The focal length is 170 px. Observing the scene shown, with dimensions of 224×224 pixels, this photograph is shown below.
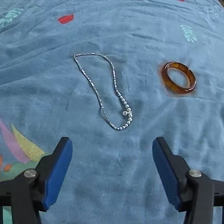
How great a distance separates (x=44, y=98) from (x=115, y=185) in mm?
167

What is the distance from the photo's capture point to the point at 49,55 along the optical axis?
29.5 cm

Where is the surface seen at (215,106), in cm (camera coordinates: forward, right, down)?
(29.1, 20.3, -0.7)

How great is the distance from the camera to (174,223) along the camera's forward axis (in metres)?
0.190

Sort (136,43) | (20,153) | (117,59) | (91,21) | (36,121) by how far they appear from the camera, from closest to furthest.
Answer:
(20,153) < (36,121) < (117,59) < (136,43) < (91,21)

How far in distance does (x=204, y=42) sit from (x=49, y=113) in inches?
18.18

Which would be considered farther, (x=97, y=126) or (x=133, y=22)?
(x=133, y=22)

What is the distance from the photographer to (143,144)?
0.797ft

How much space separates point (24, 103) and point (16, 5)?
0.396 metres

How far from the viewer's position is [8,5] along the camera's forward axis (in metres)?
0.408

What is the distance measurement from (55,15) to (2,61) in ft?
0.640

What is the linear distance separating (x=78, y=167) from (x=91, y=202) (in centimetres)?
5.1

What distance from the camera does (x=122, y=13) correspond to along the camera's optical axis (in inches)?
16.46

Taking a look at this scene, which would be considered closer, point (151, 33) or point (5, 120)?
point (5, 120)

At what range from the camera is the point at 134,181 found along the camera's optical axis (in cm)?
21.8

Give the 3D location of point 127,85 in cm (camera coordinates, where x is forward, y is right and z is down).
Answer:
(28.8, 2.7, -4.5)

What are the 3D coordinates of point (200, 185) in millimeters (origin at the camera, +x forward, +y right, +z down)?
(66, 41, 35)

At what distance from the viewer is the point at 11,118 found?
0.230 meters

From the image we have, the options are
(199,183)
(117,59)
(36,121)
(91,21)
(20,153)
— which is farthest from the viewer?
(91,21)

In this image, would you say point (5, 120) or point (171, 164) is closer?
point (171, 164)

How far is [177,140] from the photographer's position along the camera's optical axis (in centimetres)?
25.0

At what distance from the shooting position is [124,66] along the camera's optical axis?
0.309 m

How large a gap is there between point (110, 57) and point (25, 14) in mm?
294
